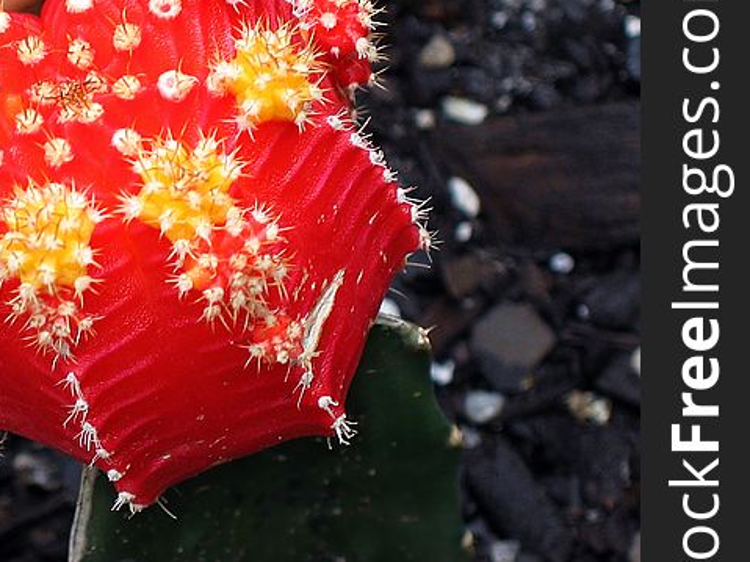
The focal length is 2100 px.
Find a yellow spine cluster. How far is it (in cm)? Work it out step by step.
Location: (47, 260)
Endpoints: (41, 185), (55, 353)
Span in pixels = √((55 - 41)² + (353 - 185)²) = 169 px
Actual span ≈ 1.3 cm
Depth = focal length × actual span / span in pixels = 2100 × 1.3 / 169 = 16.2 cm
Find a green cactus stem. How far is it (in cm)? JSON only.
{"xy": [288, 517], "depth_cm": 19.8}
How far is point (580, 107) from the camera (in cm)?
24.5
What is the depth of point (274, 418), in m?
0.170
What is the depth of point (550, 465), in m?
0.229
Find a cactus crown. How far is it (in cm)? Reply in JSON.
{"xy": [121, 188], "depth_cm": 16.1}
